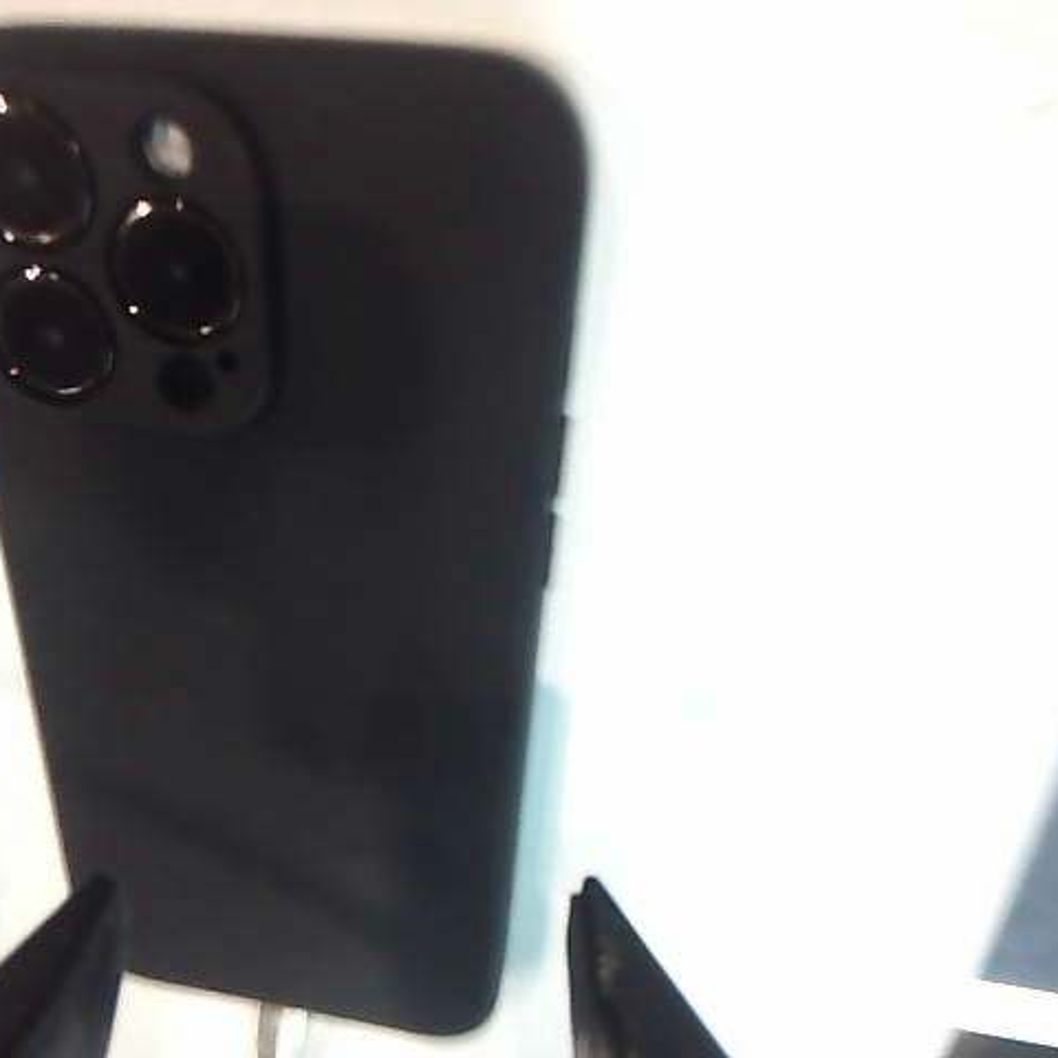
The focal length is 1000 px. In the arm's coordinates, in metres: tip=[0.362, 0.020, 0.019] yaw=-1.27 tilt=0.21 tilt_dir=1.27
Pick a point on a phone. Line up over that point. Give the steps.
Phone: pixel (283, 598)
Where the gripper would land: (447, 658)
Offset right in the image ~ -0.022 m
Offset up in the image ~ 0.008 m
Image right, in the arm's axes = (cos(yaw), sin(yaw)) = (cos(-1.27), sin(-1.27)) = (0.296, -0.955)
Image up, in the arm's axes = (-sin(yaw), cos(yaw)) = (0.955, 0.296)
Move = offset right * image right + offset up * image up = -0.022 * (0.296, -0.955) + 0.008 * (0.955, 0.296) = (0.001, 0.023) m
New position = tip + move = (0.362, 0.020) + (0.001, 0.023) = (0.363, 0.043) m
Distance to move = sqrt(0.001**2 + 0.023**2) = 0.023 m
Lined up before moving (within 0.02 m)? 0.023 >= 0.02, so no
